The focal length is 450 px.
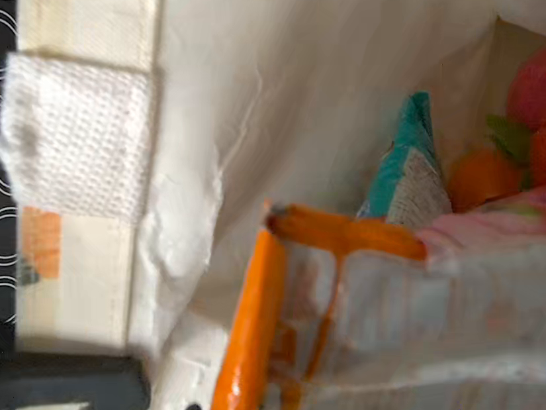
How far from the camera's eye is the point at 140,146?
106 mm

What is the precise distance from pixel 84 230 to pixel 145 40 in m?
0.050

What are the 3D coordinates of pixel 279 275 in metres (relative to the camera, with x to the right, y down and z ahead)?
(0.001, 0.012, 0.087)

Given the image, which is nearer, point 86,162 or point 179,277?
point 86,162

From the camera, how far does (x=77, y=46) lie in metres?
0.094

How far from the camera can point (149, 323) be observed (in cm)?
13.2

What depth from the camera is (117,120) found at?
101 millimetres

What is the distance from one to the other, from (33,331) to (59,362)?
1.1 cm

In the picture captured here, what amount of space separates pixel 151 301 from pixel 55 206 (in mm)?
39

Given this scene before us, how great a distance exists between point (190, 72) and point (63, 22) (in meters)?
0.031

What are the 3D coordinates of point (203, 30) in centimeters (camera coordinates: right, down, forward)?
(-1.7, -4.0, 10.4)

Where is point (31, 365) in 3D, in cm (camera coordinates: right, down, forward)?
(-6.8, 4.2, 11.8)

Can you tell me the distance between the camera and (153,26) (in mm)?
97

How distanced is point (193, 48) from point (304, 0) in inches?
1.37

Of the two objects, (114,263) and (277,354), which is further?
(114,263)

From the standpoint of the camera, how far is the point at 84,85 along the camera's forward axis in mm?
96

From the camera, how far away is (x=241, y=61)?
114 millimetres

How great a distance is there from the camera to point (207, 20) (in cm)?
10.3

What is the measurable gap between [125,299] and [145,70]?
62 mm

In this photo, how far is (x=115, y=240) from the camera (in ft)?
0.386
